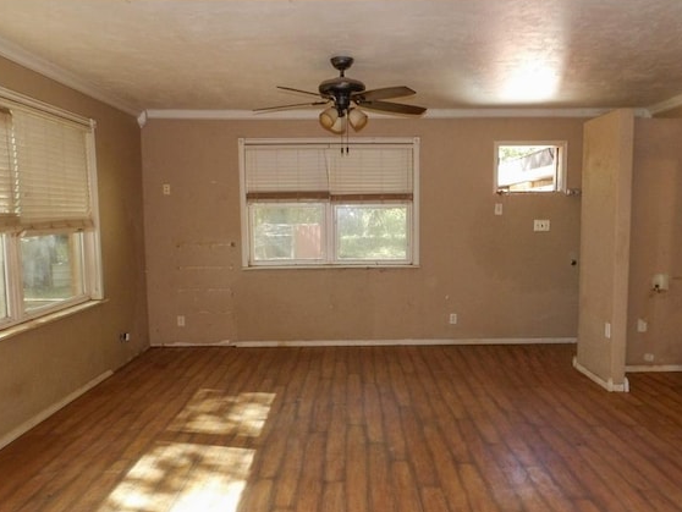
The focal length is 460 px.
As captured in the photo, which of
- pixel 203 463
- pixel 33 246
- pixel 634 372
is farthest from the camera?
pixel 634 372

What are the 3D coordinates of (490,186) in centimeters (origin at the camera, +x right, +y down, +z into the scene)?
(175, -81, 533)

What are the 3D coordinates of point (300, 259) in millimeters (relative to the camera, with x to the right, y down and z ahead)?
(-483, 46, 5476)

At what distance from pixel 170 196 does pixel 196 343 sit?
5.80ft

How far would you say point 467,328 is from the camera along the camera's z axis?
5.45m

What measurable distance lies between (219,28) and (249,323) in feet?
11.1

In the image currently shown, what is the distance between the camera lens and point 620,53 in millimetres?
3382

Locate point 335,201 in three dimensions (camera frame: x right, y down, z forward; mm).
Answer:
(-61, -637, 5351)

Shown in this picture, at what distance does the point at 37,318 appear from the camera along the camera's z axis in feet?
11.6

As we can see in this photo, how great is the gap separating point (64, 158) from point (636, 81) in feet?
16.6

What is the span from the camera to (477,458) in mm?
2827

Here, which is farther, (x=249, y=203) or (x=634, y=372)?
(x=249, y=203)

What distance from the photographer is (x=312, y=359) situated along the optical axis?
16.2ft

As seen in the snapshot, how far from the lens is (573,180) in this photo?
5328 millimetres

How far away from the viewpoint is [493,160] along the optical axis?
17.4 feet

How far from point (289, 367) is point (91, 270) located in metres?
2.09

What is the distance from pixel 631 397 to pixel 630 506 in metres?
1.66

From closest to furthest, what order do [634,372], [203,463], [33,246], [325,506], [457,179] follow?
[325,506], [203,463], [33,246], [634,372], [457,179]

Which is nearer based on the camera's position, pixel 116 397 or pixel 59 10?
pixel 59 10

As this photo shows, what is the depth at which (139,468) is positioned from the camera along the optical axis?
2.80 m

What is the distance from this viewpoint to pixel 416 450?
295cm

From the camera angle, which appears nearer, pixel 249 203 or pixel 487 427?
pixel 487 427

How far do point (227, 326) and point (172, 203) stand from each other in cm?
158
